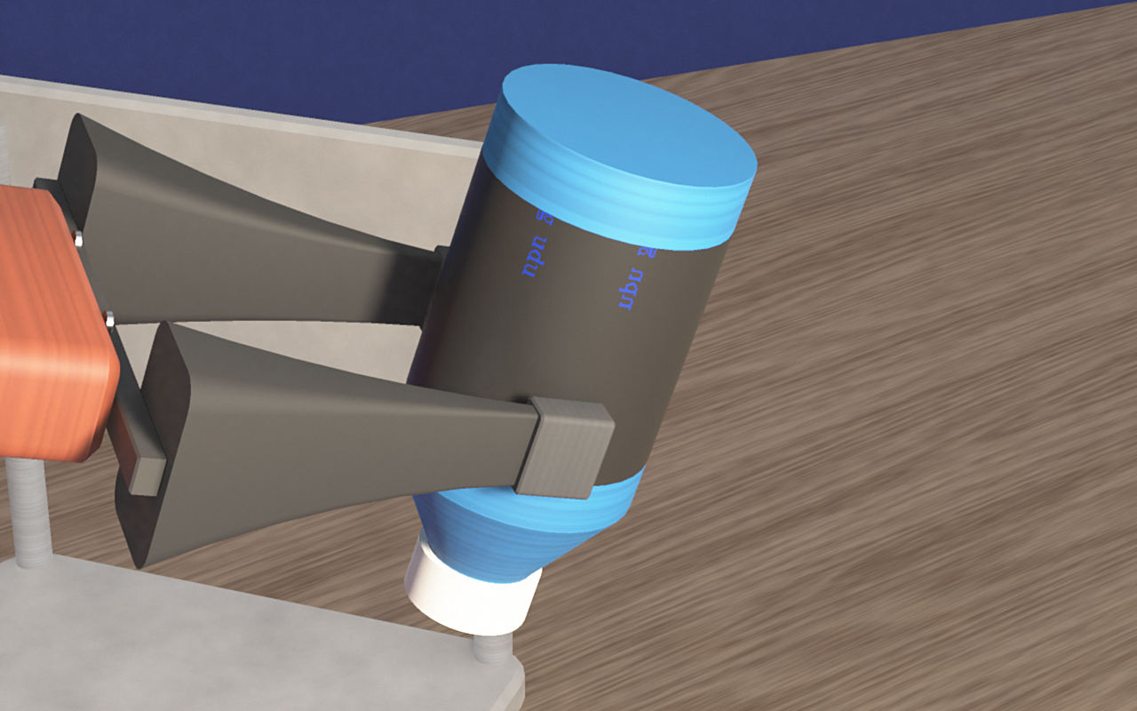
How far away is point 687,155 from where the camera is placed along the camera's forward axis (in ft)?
1.775

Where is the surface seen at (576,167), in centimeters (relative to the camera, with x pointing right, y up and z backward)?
(0.2, 3.9, -52.3)

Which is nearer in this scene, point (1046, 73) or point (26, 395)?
point (26, 395)

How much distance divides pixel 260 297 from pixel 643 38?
3.693 m

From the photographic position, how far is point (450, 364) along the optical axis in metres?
0.552

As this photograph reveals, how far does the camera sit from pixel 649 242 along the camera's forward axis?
529mm

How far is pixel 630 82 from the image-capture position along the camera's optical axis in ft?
1.871

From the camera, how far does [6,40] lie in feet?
12.345

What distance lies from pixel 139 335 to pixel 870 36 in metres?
2.775

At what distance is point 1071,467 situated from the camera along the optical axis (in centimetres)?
305.2

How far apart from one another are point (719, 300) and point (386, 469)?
2.967 m

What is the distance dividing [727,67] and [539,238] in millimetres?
3824

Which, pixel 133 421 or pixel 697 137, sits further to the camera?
pixel 697 137

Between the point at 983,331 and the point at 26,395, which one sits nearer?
the point at 26,395

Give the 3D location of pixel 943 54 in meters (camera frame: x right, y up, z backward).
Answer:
(0.647, 0.518, -4.377)

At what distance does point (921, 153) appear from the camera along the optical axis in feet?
13.010

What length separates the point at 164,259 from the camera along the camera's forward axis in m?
0.562

